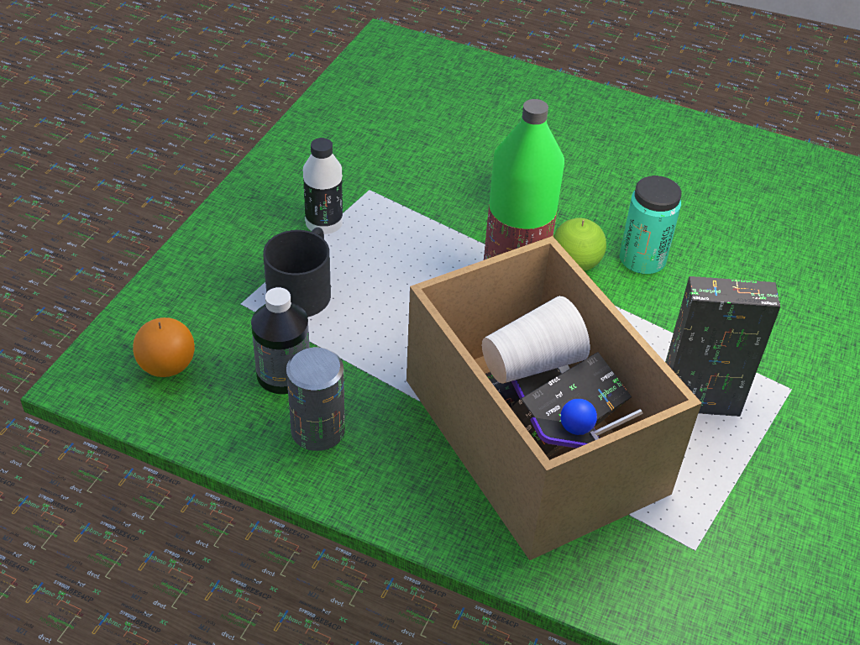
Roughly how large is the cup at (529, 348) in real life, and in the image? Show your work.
Physical size ≈ 12.0 cm
Opposite edges: (489, 369), (583, 322)
Size in the image = √((583 − 489)² + (369 − 322)²) = 105 px
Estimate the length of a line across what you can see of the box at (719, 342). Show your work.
Physical size ≈ 10.9 cm
Opposite edges: (674, 330), (762, 355)
Size in the image = √((762 − 674)² + (355 − 330)²) = 91 px
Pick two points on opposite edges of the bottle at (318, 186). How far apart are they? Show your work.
Physical size ≈ 5.3 cm
Opposite edges: (304, 186), (342, 186)
Size in the image = 342 − 304 = 38 px
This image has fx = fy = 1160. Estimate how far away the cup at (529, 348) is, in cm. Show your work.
Depth = focal length × physical size / size in the image = 1160 × 12.0 / 105 = 132.6 cm
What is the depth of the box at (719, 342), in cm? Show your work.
Depth = focal length × physical size / size in the image = 1160 × 10.9 / 91 = 138.9 cm
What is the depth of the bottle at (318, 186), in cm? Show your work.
Depth = focal length × physical size / size in the image = 1160 × 5.3 / 38 = 161.8 cm
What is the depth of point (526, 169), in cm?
140.8
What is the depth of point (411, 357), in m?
1.444
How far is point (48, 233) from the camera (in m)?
3.034
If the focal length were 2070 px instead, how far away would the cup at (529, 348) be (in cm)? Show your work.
Depth = focal length × physical size / size in the image = 2070 × 12.0 / 105 = 236.6 cm
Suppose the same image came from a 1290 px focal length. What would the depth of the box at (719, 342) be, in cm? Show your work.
Depth = focal length × physical size / size in the image = 1290 × 10.9 / 91 = 154.5 cm
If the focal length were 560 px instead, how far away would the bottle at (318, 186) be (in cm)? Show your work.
Depth = focal length × physical size / size in the image = 560 × 5.3 / 38 = 78.1 cm
